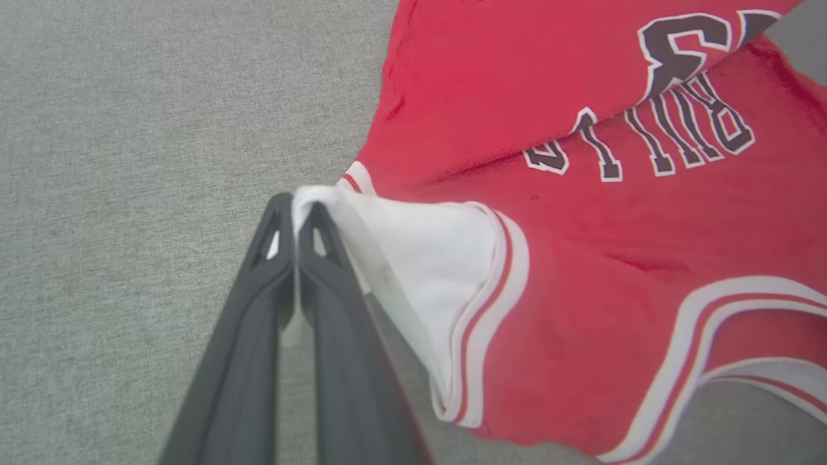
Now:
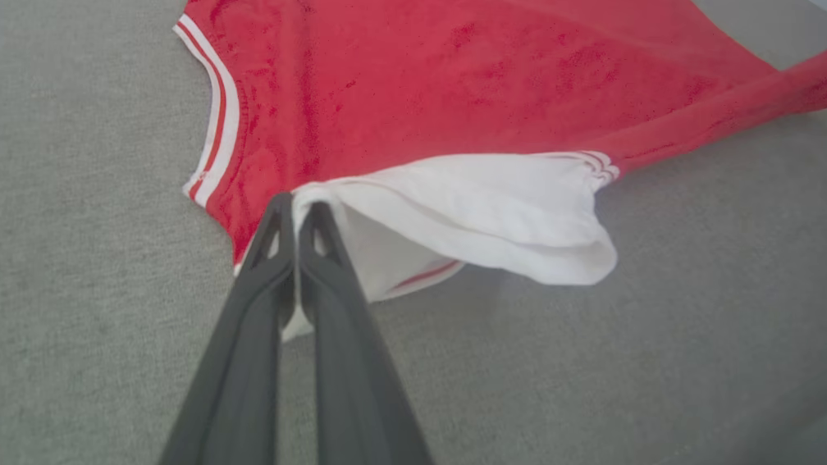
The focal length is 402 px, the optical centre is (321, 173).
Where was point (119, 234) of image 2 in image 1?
[163, 240]
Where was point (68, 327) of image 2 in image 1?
[114, 337]
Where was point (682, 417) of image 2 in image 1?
[741, 460]
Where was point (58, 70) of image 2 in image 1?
[98, 57]
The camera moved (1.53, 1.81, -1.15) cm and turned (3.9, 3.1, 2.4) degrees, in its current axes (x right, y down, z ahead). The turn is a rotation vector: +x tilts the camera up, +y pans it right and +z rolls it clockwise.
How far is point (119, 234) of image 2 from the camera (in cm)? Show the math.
Match in image 1: (163, 240)
Lens distortion: small
Without the rotation = (163, 240) rotated by (-3.9, -3.1, -2.4) degrees = (138, 278)
Parallax in y = 278 - 234 = 44 px
Pixels from centre = 278 - 173 = 105 px
Depth = (focal length * move down - pixels from centre * move ahead) / parallax = (402 * 1.81 - 105 * (-1.15)) / 44 = (727.62 - (-120.75)) / 44 = 848.37 / 44 = 19.3 cm
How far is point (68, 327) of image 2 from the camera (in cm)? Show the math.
Match in image 1: (114, 337)
Lens distortion: small
Without the rotation = (114, 337) rotated by (-3.9, -3.1, -2.4) degrees = (87, 385)
Parallax in y = 385 - 327 = 58 px
Pixels from centre = 385 - 173 = 212 px
Depth = (focal length * move down - pixels from centre * move ahead) / parallax = (402 * 1.81 - 212 * (-1.15)) / 58 = (727.62 - (-243.8)) / 58 = 971.42 / 58 = 16.7 cm
